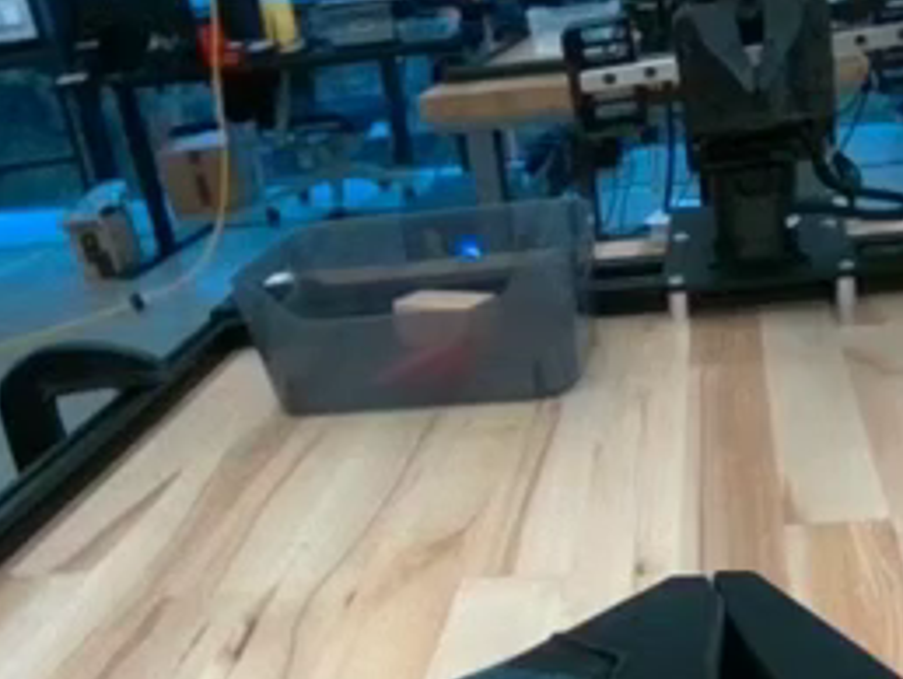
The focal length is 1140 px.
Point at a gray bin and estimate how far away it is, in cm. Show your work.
Position in the image: (414, 309)
Edge pixels: (249, 326), (587, 295)
Apparent size = sqrt((587 - 249)^2 + (326 - 295)^2) = 339 px
True size: about 19.3 cm
Distance = focal length * true size / apparent size = 1140 * 19.3 / 339 = 64.9 cm
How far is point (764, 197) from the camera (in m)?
0.73
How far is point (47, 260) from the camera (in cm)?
471.4
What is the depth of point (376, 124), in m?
4.40
